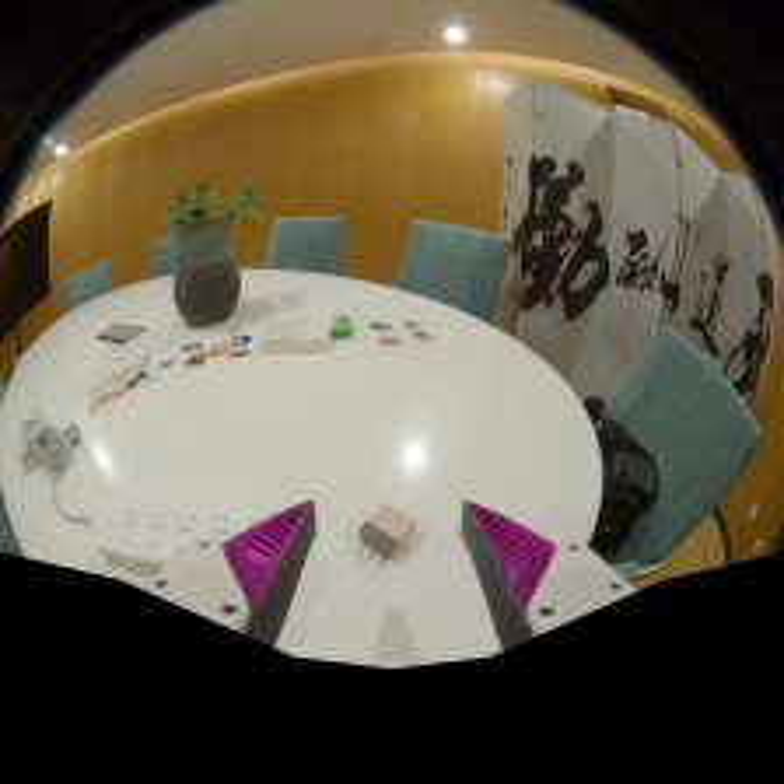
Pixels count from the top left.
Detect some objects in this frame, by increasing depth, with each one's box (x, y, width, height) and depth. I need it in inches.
1. beige power adapter: [360, 504, 56, 56], 10.5 in
2. green leafy plant: [164, 182, 102, 49], 19.1 in
3. black backpack: [584, 396, 74, 164], 19.5 in
4. white power strip: [259, 318, 73, 36], 23.9 in
5. dark gray vase: [172, 217, 70, 109], 24.4 in
6. green plastic object: [329, 315, 25, 25], 25.8 in
7. teal chair: [396, 220, 115, 102], 46.7 in
8. teal chair: [150, 238, 25, 38], 54.5 in
9. teal chair: [266, 217, 80, 59], 58.1 in

